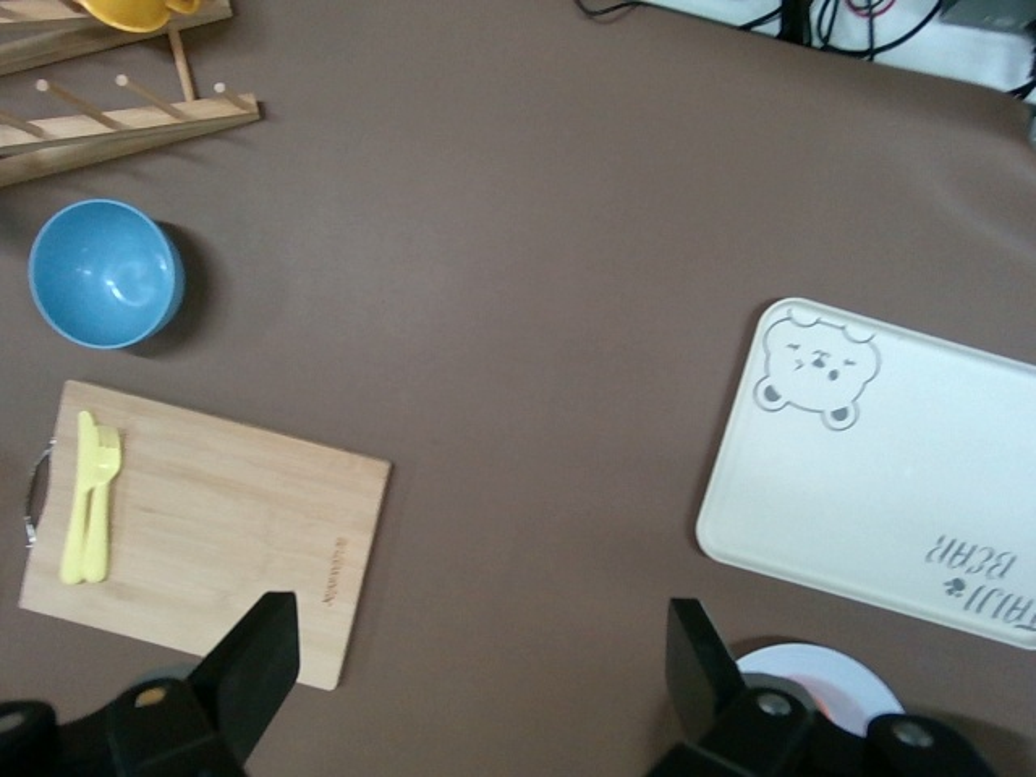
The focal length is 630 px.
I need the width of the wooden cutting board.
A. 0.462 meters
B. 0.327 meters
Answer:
B
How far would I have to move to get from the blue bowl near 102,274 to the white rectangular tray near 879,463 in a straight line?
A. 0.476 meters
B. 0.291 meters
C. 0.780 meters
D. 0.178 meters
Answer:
C
